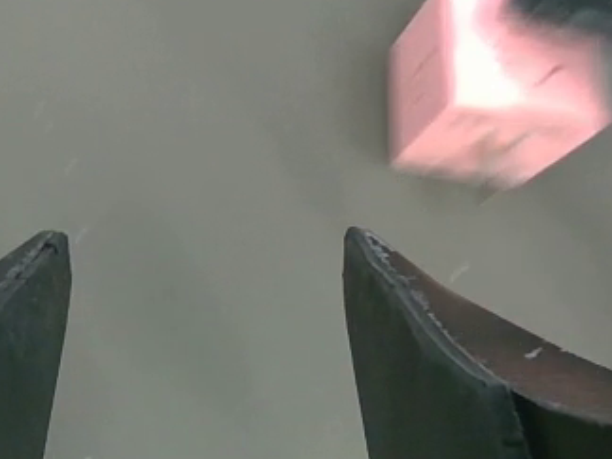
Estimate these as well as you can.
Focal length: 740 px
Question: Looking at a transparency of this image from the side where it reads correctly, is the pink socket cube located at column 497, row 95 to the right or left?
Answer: Right

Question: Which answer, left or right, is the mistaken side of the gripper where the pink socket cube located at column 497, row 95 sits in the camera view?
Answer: Left

